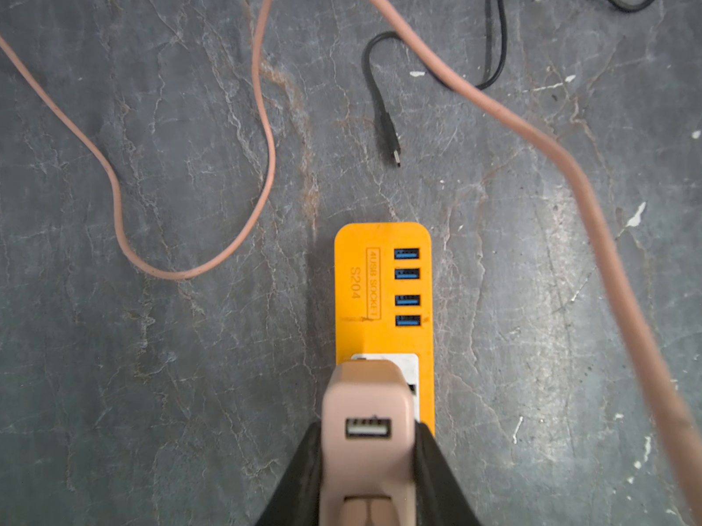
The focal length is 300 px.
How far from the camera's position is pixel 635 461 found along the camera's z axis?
0.158m

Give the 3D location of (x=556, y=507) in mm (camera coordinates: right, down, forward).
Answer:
(120, 134, 162)

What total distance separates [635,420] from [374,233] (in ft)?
0.596

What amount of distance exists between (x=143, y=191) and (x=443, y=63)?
0.199 meters

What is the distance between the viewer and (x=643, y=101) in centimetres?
16.2

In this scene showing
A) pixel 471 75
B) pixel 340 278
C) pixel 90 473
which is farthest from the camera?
pixel 90 473

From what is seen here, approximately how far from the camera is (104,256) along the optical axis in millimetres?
196

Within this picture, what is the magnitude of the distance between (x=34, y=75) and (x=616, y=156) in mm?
363

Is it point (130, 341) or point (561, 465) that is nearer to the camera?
point (561, 465)

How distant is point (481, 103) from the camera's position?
172mm

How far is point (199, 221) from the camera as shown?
0.622ft

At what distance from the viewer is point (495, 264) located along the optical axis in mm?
169

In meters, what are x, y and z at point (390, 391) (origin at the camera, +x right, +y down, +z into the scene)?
(0.011, 0.032, 0.077)

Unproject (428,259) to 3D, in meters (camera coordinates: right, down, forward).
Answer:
(0.039, -0.001, 0.145)

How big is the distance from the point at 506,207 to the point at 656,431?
148 mm

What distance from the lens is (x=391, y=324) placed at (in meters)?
0.145

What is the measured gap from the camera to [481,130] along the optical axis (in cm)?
17.2

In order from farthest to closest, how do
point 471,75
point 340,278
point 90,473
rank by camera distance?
1. point 90,473
2. point 471,75
3. point 340,278

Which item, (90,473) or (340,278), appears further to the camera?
(90,473)

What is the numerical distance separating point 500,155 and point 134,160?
0.225 m

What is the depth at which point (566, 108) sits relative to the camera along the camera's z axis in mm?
167
